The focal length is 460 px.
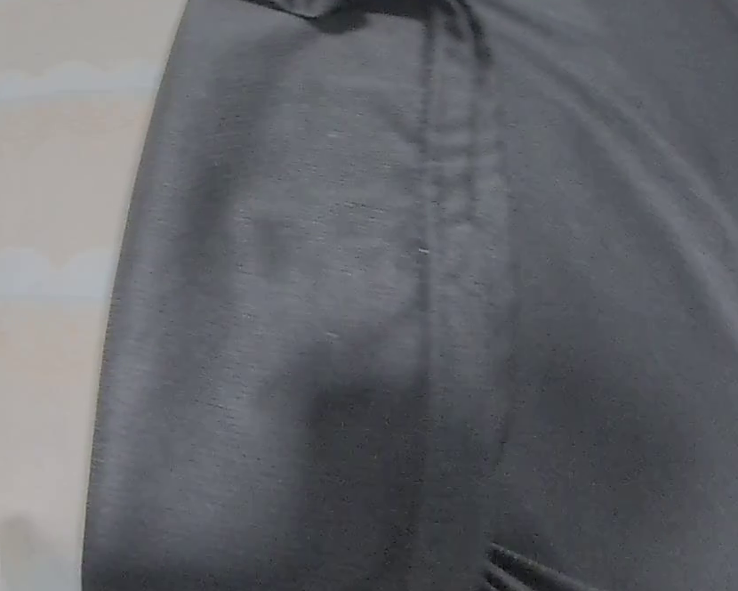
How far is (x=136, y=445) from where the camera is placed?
85 millimetres

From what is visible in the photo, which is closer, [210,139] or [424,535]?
[424,535]

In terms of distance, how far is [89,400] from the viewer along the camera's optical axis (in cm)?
9.1

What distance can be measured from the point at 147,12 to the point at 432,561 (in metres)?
0.19

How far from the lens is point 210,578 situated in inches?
3.11

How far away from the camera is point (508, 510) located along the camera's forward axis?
3.86 inches

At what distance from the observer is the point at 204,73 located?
5.07 inches

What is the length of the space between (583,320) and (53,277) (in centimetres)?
13.7

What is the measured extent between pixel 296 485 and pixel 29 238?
0.09 m

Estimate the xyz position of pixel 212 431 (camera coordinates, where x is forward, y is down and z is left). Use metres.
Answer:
(0.091, 0.029, 0.032)

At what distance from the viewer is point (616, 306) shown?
126mm

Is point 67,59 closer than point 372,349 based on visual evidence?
No

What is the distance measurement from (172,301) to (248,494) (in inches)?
1.85

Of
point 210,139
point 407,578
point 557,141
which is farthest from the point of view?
point 557,141

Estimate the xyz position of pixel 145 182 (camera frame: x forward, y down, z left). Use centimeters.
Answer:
(11.0, -3.1, 5.7)

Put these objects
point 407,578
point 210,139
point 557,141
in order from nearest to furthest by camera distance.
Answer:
1. point 407,578
2. point 210,139
3. point 557,141

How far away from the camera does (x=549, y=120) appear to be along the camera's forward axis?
0.15 m

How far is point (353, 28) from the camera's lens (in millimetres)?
149

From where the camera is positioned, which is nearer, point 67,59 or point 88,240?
point 88,240

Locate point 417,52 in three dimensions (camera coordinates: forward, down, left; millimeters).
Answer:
(149, -79, -20)

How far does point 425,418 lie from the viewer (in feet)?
0.33

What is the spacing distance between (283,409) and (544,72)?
0.477ft

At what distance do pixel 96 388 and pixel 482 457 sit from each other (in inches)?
3.51
